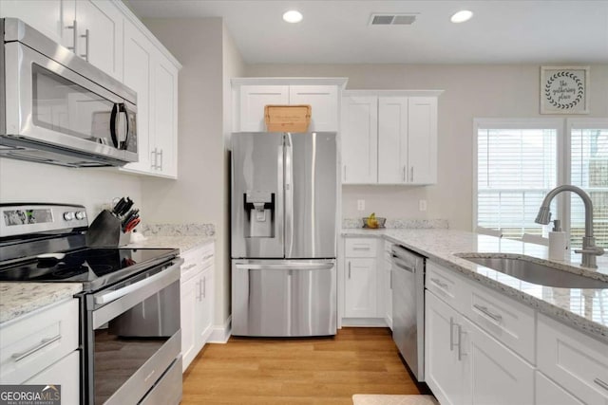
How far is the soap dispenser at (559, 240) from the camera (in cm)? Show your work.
Opposite edges: (558, 219), (558, 260)
True span ≈ 19.9 cm
Span in the image = 260 − 219 = 41 px
Focal length ≈ 330 px
Distance from the camera = focal length × true span / span in the image = 330 × 19.9 / 41 = 160.2 cm
